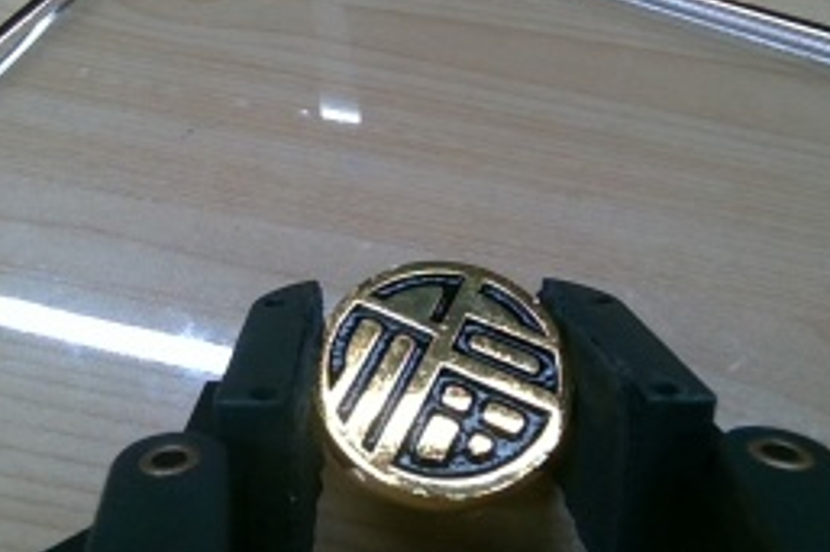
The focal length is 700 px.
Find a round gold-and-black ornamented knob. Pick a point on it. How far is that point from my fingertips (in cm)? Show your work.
Where the fingertips would meet: at (425, 331), depth ≈ 11.2 cm
Round gold-and-black ornamented knob: at (440, 363), depth ≈ 8.6 cm
Ahead = object depth − fingertip depth = 8.6 − 11.2 = -2.6 cm
Right of the fingertips ≈ 0.0 cm
Down from the fingertips ≈ 0.2 cm
Distance = √(ahead² + right² + down²) = √((-2.6)² + 0.0² + 0.2²) = 2.6 cm
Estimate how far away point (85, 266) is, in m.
0.129
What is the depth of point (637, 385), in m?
0.071
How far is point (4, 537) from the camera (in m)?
0.105
